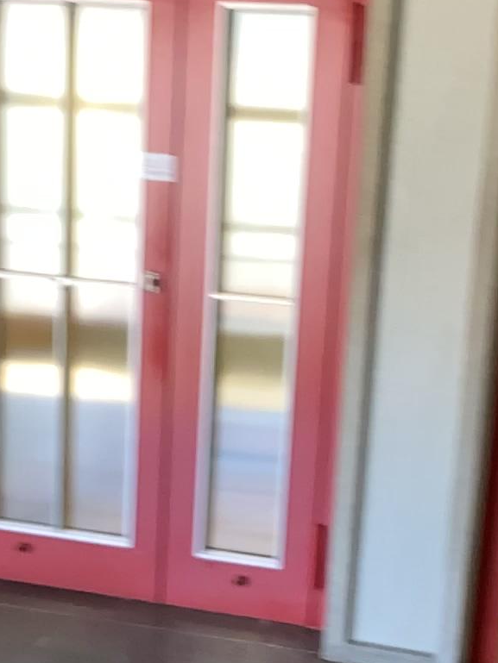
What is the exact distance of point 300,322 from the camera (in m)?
4.42

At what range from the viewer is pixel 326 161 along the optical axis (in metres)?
4.34

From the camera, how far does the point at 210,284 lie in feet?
14.7

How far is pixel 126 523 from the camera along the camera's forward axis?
4.72 metres

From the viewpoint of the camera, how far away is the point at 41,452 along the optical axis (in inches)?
189

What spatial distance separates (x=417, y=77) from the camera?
13.1 feet

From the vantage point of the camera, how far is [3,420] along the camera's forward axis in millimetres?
4820

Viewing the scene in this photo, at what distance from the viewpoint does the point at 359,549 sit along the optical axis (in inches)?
165
